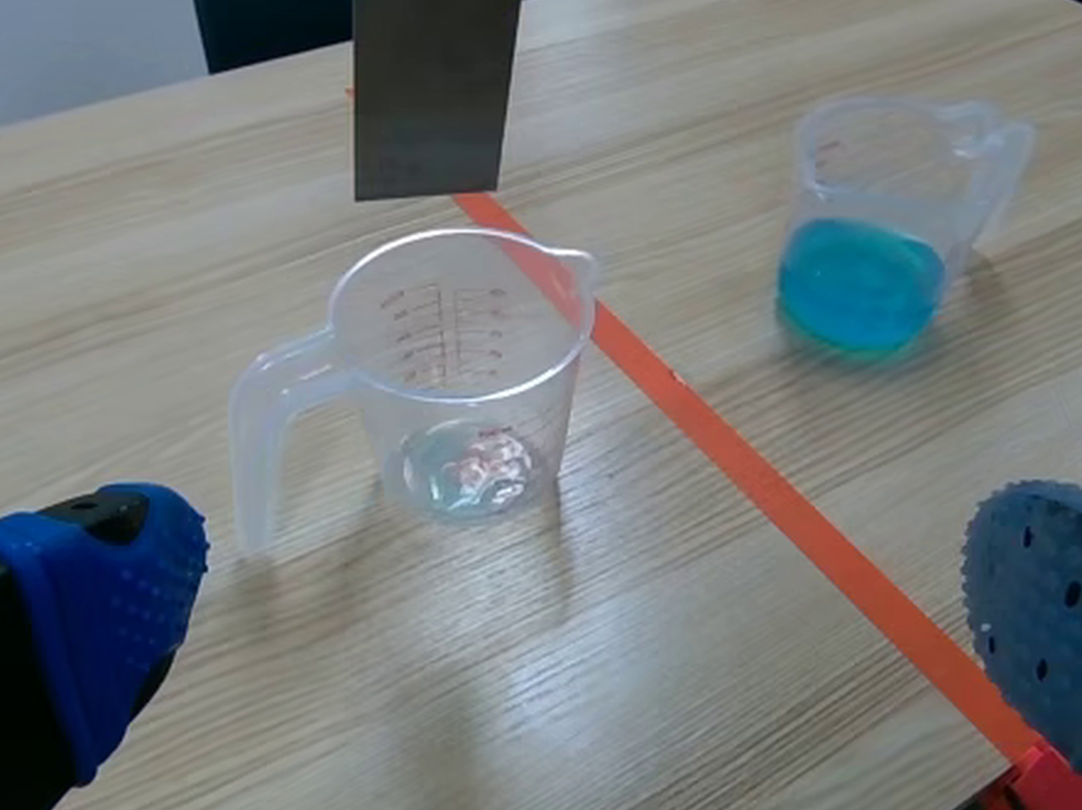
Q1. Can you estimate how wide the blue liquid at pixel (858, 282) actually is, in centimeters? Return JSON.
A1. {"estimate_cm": 7.3}

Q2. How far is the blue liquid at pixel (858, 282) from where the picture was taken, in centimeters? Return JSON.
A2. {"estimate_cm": 43.3}

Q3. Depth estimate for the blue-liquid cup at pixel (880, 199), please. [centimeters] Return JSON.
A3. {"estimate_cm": 40.1}

